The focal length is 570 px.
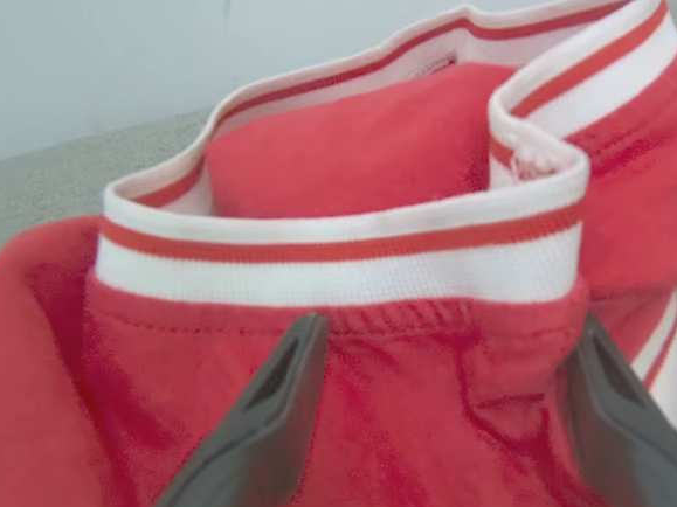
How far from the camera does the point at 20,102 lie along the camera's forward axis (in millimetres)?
463

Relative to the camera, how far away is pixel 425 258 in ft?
0.334

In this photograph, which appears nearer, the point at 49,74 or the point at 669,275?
the point at 669,275

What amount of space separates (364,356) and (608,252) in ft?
0.176

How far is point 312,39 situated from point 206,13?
3.32 inches

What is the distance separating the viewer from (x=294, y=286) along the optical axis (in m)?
0.114

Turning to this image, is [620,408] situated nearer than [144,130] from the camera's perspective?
Yes

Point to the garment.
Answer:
[389, 138]

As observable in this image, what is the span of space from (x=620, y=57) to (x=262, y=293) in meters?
0.087

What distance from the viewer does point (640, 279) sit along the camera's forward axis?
0.108m

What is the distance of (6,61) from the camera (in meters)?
0.446

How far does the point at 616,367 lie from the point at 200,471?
65 millimetres

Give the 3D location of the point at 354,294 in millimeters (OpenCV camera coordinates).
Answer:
(3, 8, 109)

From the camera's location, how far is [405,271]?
0.342ft

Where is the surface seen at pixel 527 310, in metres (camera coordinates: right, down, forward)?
(0.032, 0.010, 0.093)

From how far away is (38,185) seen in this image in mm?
272

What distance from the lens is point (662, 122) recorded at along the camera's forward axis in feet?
0.368

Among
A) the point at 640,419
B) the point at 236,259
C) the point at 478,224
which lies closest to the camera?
the point at 640,419
